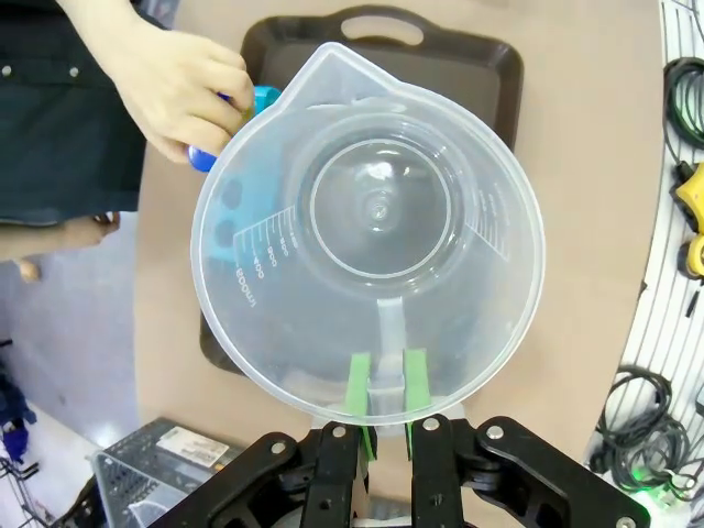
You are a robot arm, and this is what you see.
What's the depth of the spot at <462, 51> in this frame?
Somewhere near 0.348 metres.
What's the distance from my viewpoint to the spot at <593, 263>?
Maybe 0.366 metres.
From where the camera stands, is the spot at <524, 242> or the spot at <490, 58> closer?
The nearer one is the spot at <524, 242>.
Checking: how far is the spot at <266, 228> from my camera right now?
Looks like 0.134 metres.
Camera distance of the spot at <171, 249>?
Roughly 0.450 metres.
